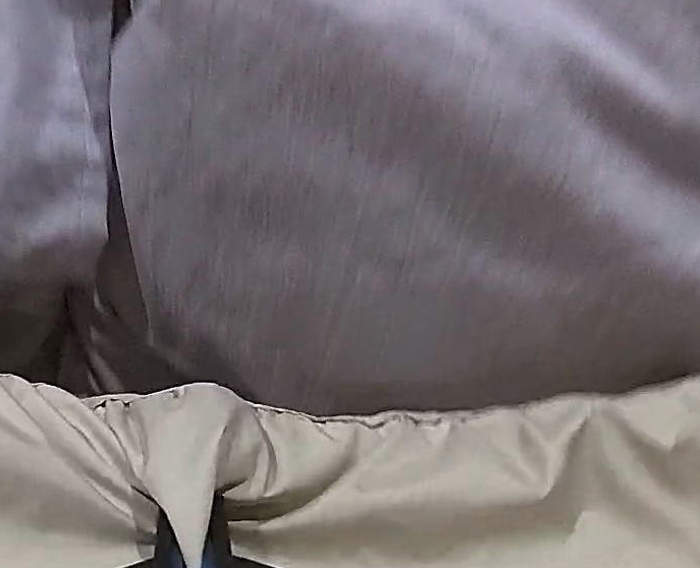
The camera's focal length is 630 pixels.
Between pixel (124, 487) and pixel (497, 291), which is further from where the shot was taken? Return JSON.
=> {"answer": "pixel (497, 291)"}
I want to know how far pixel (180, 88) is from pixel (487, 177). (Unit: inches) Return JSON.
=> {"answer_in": 3.6}
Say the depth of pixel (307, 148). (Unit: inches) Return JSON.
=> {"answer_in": 6.7}
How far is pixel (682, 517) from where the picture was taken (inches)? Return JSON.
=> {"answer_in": 5.8}
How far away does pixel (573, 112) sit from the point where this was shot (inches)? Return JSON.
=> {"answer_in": 6.5}
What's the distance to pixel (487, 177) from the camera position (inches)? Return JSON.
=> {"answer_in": 6.6}
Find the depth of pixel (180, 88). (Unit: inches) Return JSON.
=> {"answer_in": 6.8}
